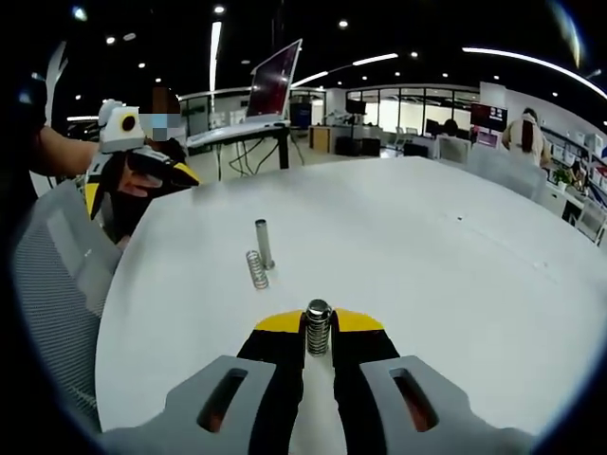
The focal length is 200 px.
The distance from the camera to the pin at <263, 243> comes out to 0.206 m.
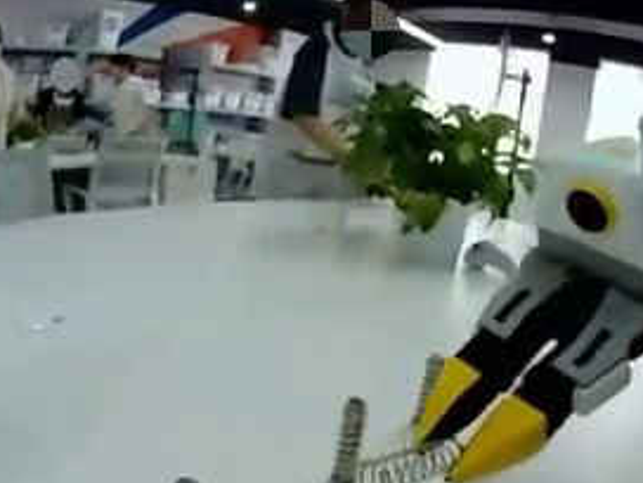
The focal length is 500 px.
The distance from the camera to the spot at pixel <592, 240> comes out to 0.214 m.
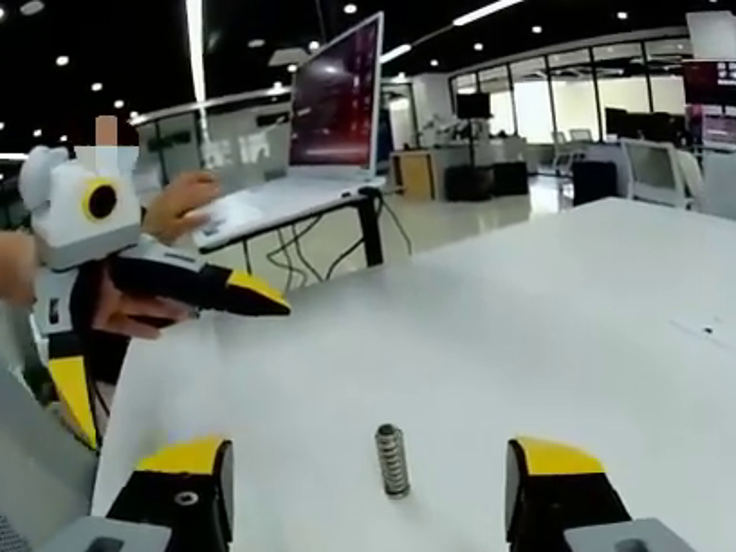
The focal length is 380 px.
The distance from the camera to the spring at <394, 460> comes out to 0.212 m.
